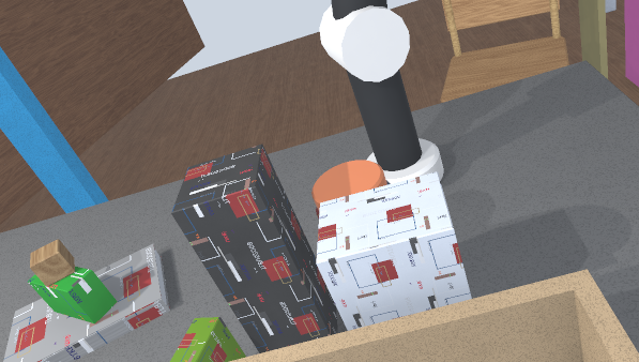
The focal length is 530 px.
How far is the box at (255, 249) from where the picture was taken in millimetres?
419 millimeters
which is deeper the block at (51, 262) or pixel (633, 40)
Pixel (633, 40)
Pixel (594, 332) — depth in millimetres?
284 millimeters
What's the camera's distance to pixel (371, 267) in millimetres?
337 millimeters
Who is nearer to the camera, pixel (420, 282) or the book at (74, 337)?
Pixel (420, 282)
From where this photo was taken, how far away is pixel (131, 240) in millimetres?
792 millimeters
What distance separates the book at (74, 337) from the block at (51, 262) in millimetres?
87 millimeters
Camera-to-pixel (404, 355) range in millimetres?
336 millimeters
